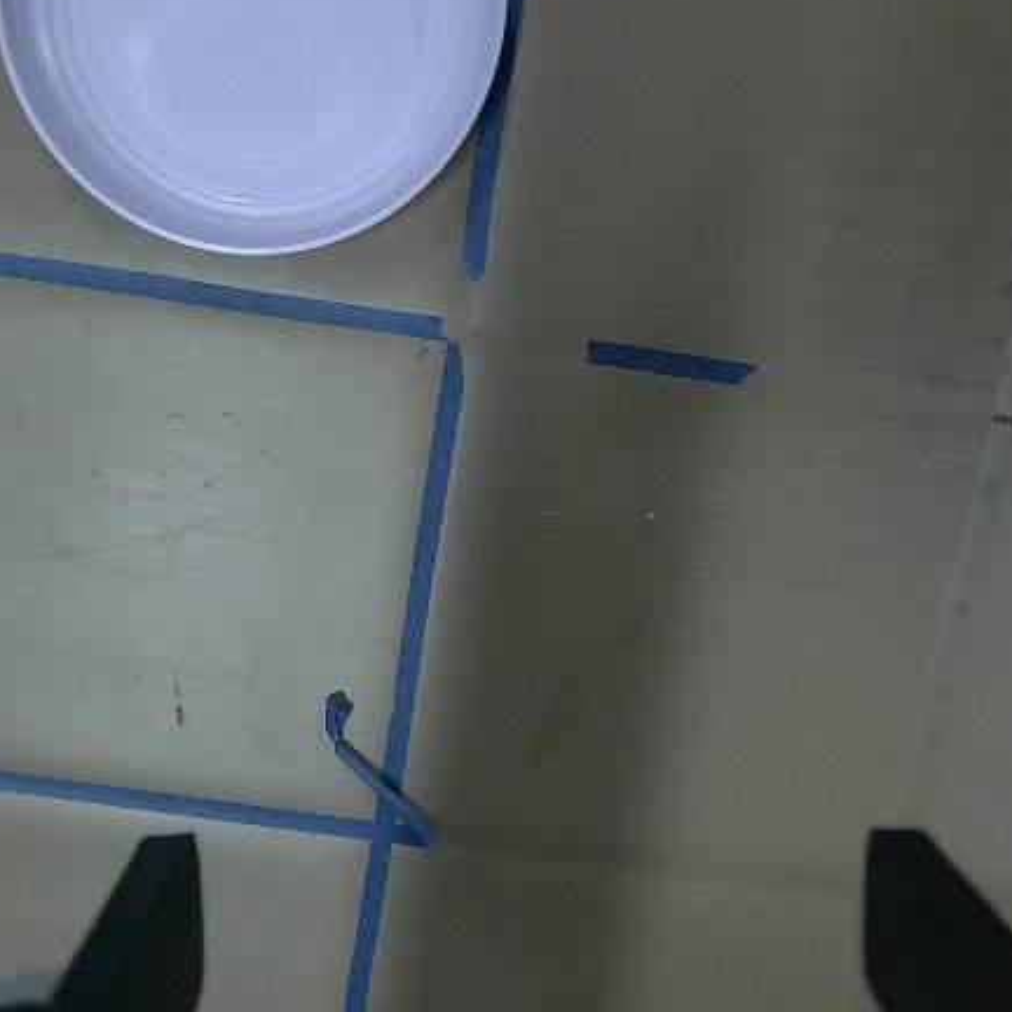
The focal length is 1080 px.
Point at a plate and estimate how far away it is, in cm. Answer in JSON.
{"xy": [251, 64], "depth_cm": 44.2}
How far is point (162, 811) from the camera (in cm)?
51.4
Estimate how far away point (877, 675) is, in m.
0.50
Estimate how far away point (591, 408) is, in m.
0.48
